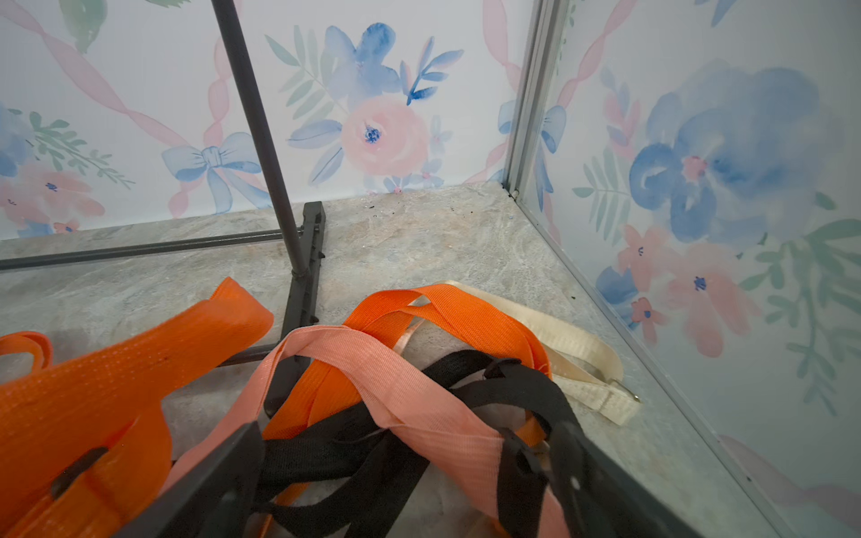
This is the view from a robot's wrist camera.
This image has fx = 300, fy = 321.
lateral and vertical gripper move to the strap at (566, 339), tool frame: 14.9 cm right; 9.9 cm down.
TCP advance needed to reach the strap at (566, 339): 17.1 cm.
